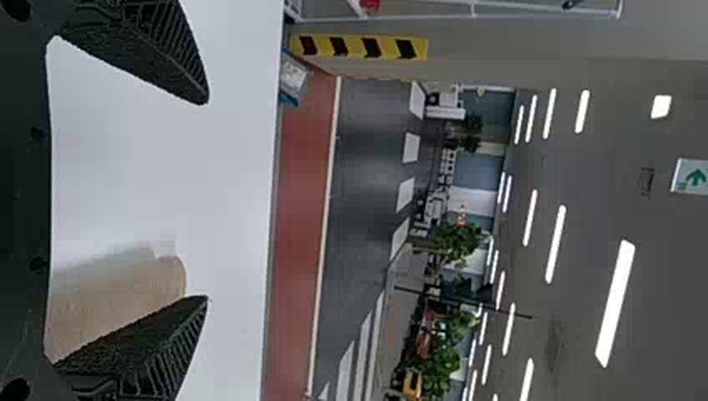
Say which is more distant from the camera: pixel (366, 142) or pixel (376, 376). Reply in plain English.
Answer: That's pixel (376, 376).
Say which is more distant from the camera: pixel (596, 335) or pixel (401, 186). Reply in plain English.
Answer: That's pixel (401, 186).
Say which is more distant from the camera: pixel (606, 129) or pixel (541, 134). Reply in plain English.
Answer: That's pixel (541, 134).
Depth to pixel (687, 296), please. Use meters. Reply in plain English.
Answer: Roughly 2.53 metres from the viewpoint.
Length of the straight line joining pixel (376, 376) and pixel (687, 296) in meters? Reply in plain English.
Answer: Roughly 5.54 metres.
